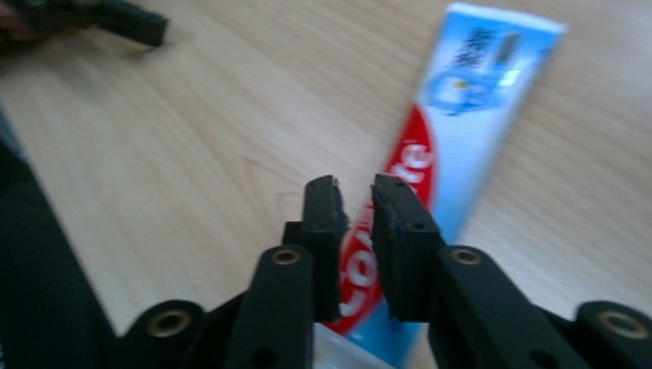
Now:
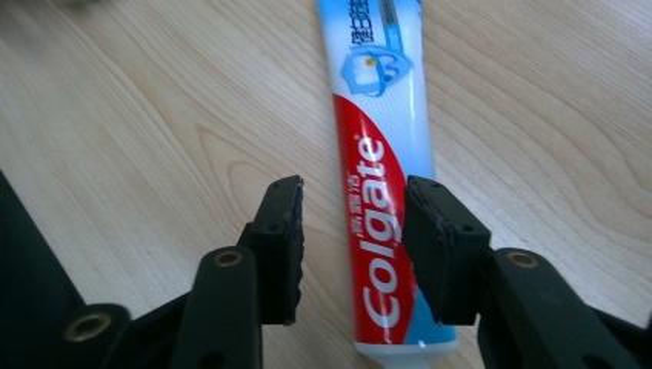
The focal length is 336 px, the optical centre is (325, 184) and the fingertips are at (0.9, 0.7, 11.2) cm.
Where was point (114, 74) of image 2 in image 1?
[166, 113]
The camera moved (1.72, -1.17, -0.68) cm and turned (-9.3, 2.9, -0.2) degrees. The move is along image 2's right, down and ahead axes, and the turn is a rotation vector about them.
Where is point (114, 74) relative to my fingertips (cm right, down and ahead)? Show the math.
In image 1: (166, 113)
Lens distortion: small
Without the rotation = (166, 113) rotated by (9.3, -2.9, 0.2) degrees = (136, 50)
Parallax in y = 50 - 74 = -24 px
Pixels from centre = 50 - 184 = -134 px
Depth = (focal length * move down - pixels from centre * move ahead) / parallax = (336 * (-1.17) - (-134) * (-0.68)) / (-24) = (-393.12 - 91.12) / (-24) = -484.24 / (-24) = 20.2 cm
Right of the camera = (x - centre x) * depth / focal length = (114 - 325) * 20.2 / 336 = -12.7 cm
Down from the camera = (y - centre y) * depth / focal length = (74 - 184) * 20.2 / 336 = -6.6 cm
Offset = (right, down, depth) - fingertips = (-12.7, -6.6, 20.2) - (0.9, 0.7, 11.2) = (-13.6, -7.3, 9.0) cm
Is that point where the fingertips would close? no
